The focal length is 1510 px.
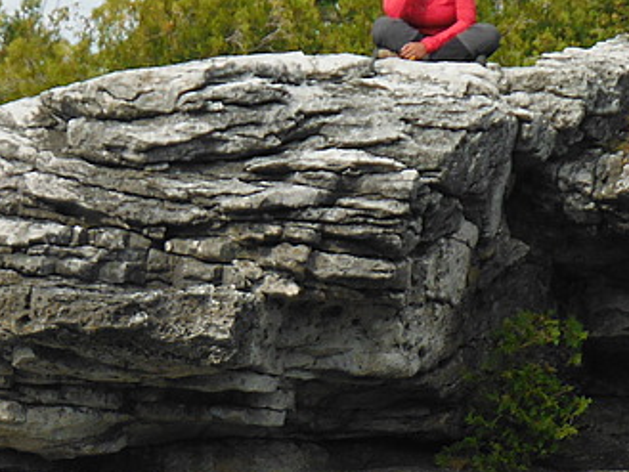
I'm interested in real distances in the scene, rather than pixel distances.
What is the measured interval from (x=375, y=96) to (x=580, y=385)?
496 cm

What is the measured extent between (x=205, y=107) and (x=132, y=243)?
1568 mm

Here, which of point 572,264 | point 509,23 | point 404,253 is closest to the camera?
point 404,253

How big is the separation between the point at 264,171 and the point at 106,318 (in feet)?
7.09

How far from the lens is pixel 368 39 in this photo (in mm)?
21998

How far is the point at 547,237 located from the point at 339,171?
3.68 m

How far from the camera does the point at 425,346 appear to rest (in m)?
15.9

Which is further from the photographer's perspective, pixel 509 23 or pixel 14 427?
pixel 509 23

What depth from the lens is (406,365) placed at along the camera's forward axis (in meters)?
15.8

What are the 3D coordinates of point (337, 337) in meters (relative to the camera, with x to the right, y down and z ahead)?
(0.24, 1.06, 15.87)

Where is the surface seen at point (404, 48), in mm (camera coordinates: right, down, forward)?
(1008, -2101, 16812)

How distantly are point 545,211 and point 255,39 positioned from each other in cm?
661

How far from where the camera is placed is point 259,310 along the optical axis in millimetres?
15130

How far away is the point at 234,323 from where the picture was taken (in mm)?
14853

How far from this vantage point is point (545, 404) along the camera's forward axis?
55.5 ft

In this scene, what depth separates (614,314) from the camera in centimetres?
1770

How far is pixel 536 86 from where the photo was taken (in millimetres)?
16850

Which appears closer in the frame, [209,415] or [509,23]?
[209,415]

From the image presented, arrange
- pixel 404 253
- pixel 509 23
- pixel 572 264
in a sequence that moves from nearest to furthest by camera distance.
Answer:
1. pixel 404 253
2. pixel 572 264
3. pixel 509 23

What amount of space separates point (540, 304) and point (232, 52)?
6.71 metres

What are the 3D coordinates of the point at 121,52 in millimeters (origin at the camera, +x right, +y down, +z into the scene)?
(-2803, -2663, 21752)

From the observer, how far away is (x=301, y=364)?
15.9m

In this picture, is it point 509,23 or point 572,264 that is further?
point 509,23
